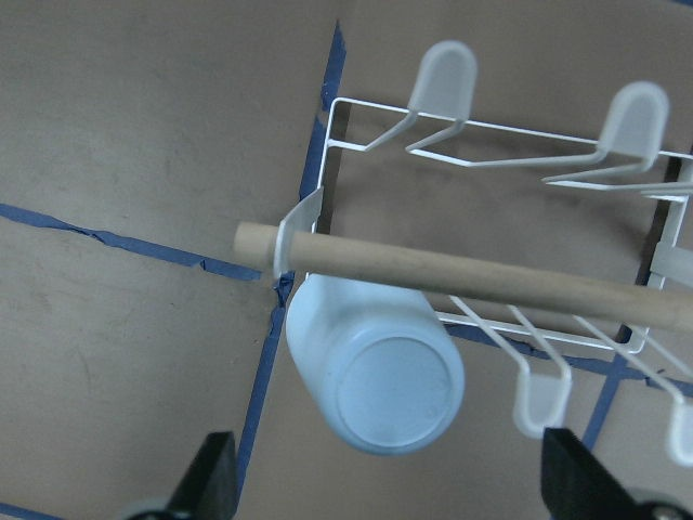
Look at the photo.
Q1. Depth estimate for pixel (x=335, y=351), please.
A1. around 18.4 centimeters

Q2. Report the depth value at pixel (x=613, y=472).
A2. around 36.3 centimeters

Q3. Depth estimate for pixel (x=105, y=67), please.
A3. around 31.9 centimeters

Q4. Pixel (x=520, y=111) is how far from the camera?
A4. around 31.3 centimeters

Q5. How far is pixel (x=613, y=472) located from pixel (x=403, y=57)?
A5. around 32.6 centimeters

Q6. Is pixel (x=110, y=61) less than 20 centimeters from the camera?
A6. no

